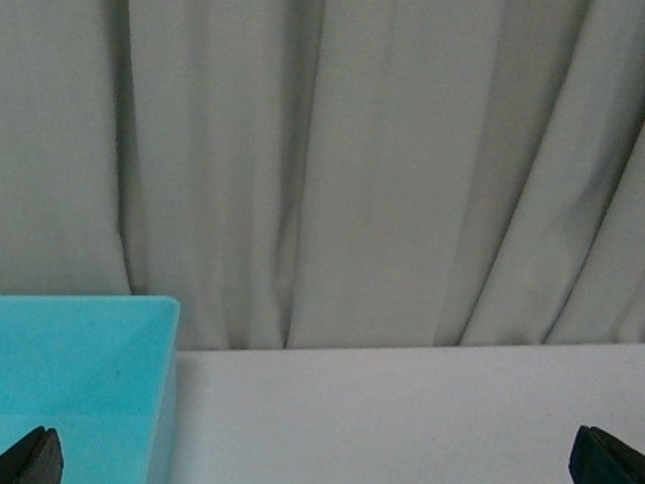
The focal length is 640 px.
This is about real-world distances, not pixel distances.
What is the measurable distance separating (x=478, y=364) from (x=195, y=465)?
253mm

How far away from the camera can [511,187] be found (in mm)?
489

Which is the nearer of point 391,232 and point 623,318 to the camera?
point 391,232

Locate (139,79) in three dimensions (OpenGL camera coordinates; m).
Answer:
(-0.114, 0.101, -0.395)

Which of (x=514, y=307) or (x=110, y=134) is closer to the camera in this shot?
(x=110, y=134)

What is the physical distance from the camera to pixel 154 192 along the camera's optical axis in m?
0.436

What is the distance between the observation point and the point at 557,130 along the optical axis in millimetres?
452

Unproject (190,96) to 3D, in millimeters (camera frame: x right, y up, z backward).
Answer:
(-84, 92, -407)

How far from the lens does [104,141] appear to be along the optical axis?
0.410 meters

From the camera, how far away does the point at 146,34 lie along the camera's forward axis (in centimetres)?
38.3

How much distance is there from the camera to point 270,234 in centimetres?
47.3

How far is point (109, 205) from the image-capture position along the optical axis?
0.432 metres

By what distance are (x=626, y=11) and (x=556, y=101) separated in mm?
62

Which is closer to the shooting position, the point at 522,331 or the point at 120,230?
the point at 120,230

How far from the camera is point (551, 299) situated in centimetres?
54.5

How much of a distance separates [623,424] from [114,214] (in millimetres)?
403

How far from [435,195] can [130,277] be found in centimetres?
23.4
